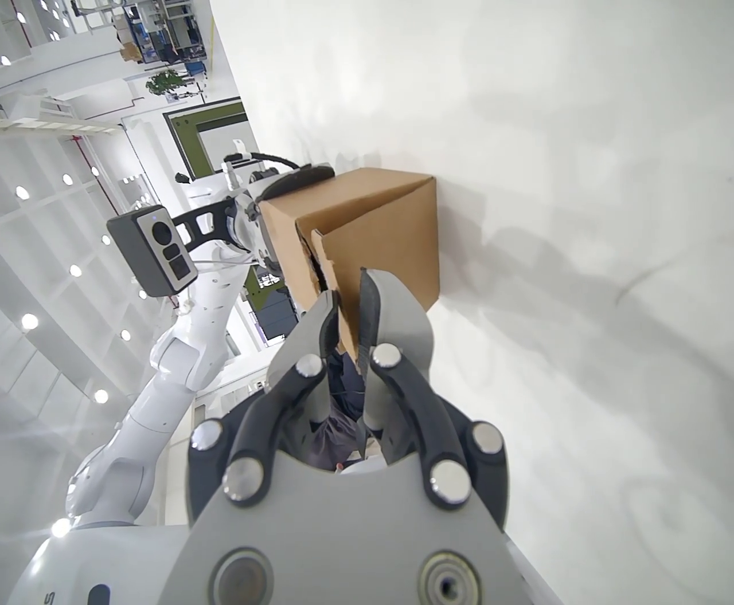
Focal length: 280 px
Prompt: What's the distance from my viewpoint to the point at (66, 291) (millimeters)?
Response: 4153 mm.

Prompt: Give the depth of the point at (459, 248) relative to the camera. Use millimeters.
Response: 145 mm.

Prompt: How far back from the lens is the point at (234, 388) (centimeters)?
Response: 576.5 cm.

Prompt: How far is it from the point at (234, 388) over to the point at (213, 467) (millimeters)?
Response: 6649 mm.

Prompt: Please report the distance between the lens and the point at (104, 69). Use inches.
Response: 151.9 in.

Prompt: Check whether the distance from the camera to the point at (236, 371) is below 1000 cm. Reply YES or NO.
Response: YES.

